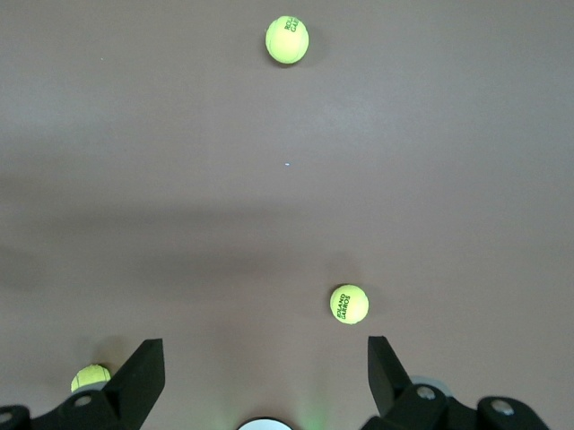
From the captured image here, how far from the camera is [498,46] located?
22.76 inches

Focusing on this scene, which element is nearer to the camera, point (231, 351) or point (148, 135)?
point (148, 135)

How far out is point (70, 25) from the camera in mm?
583

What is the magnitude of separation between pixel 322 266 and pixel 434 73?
392mm

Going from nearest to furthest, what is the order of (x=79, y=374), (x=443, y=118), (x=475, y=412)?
1. (x=475, y=412)
2. (x=443, y=118)
3. (x=79, y=374)

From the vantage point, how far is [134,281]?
66.4cm

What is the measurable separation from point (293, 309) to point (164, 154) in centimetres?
37.5

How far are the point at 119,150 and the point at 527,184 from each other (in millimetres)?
736

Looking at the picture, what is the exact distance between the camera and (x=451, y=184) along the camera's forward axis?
2.035 feet

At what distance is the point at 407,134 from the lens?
60.7 centimetres

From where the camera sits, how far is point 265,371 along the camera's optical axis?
69.3cm

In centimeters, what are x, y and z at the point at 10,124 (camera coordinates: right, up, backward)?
(-49.8, 16.4, -61.4)

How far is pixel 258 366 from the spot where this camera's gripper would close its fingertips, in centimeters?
58.3

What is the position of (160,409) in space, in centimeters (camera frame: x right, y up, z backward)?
(-26.6, -40.2, -71.4)

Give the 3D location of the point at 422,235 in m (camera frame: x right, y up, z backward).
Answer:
(0.246, -0.035, -0.638)

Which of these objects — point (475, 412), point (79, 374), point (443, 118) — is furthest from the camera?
point (79, 374)

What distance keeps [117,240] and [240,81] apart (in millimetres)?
370

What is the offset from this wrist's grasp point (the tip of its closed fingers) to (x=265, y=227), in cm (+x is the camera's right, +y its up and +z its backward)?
(-3.3, 4.0, -47.6)

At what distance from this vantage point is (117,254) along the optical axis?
655 mm

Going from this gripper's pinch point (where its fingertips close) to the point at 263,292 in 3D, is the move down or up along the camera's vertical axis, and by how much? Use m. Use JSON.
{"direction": "down", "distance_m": 0.086}

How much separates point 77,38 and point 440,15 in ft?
2.02

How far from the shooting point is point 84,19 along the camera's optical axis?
0.58m

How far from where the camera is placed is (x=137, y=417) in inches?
4.77

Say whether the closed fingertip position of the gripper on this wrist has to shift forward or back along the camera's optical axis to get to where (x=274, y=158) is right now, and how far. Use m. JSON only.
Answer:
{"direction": "forward", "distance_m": 0.454}

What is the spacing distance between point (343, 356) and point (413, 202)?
0.33 metres

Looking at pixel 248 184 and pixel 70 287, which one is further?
pixel 70 287

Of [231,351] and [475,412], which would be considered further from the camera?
[231,351]
